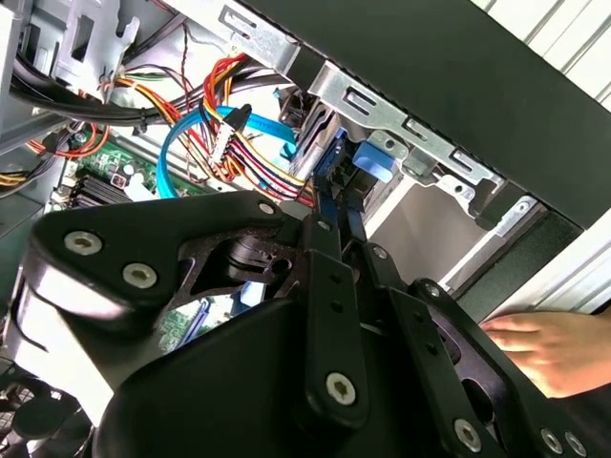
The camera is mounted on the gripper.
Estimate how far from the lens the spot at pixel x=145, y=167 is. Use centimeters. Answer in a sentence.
The distance from the camera to the spot at pixel x=145, y=167 is 31.3 cm.
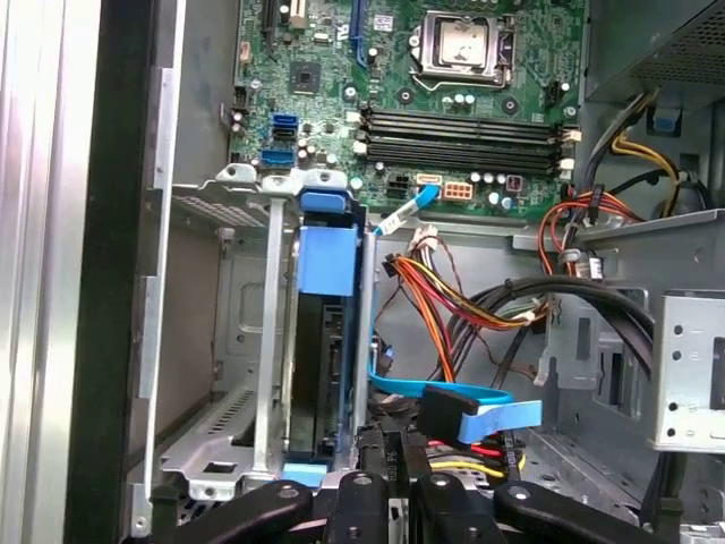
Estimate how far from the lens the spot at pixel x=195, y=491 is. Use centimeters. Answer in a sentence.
The distance from the camera to the spot at pixel x=195, y=491 is 17.4 cm.
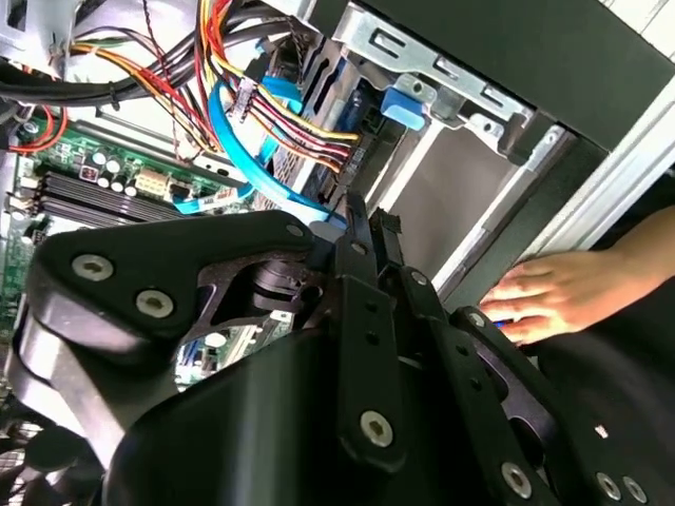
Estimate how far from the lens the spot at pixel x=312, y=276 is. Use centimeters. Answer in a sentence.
The distance from the camera to the spot at pixel x=312, y=276 is 11.4 cm.
